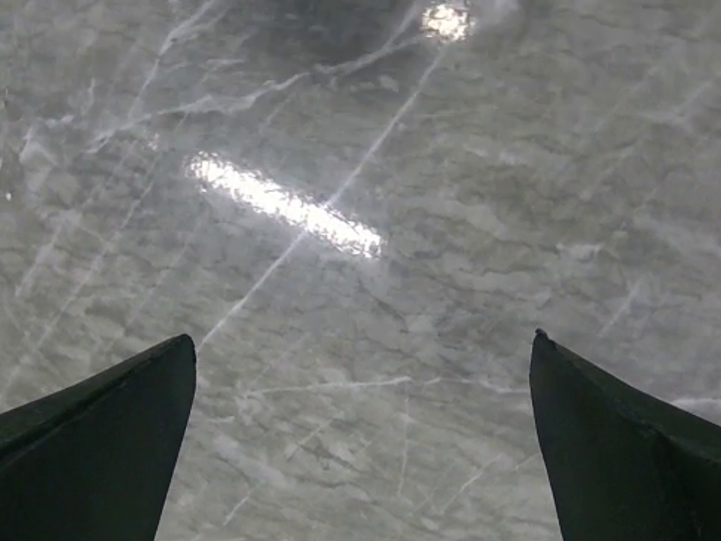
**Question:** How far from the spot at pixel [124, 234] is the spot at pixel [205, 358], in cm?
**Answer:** about 7.9 cm

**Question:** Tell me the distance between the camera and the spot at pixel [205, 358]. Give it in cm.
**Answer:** about 31.7 cm

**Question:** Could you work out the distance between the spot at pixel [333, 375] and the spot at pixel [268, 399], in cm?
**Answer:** about 4.2 cm

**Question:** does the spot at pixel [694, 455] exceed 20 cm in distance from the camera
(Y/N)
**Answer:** N

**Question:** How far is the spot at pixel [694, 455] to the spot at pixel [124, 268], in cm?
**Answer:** about 30.1 cm

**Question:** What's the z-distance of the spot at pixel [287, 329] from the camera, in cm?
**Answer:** about 29.4 cm

